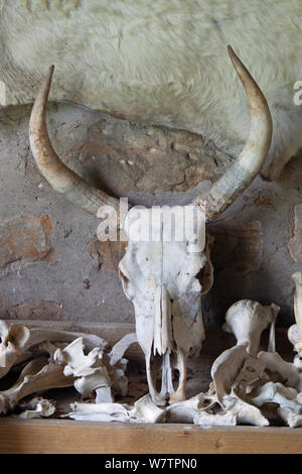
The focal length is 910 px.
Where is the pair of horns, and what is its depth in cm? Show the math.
Location: (202, 200)
Edges: (37, 161), (269, 145)
Span in pixels = √((269 − 37)² + (161 − 145)²) = 233 px
True span ≈ 58.9 cm
Depth = focal length × true span ÷ span in pixels = 910 × 58.9 ÷ 233 = 230.0 cm
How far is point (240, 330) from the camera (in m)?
2.364
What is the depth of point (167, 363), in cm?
221.4
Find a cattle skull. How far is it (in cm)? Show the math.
Location: (162, 261)
Edges: (168, 400), (229, 46)
Span in pixels = √((229 − 168)² + (400 − 46)²) = 359 px
True span ≈ 89.2 cm
Depth = focal length × true span ÷ span in pixels = 910 × 89.2 ÷ 359 = 226.1 cm
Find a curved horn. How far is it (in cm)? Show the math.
Location: (249, 151)
Edges: (214, 218), (257, 85)
Span in pixels = √((257 − 214)² + (218 − 85)²) = 140 px
True span ≈ 34.6 cm
Depth = focal length × true span ÷ span in pixels = 910 × 34.6 ÷ 140 = 224.9 cm
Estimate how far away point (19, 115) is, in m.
2.626
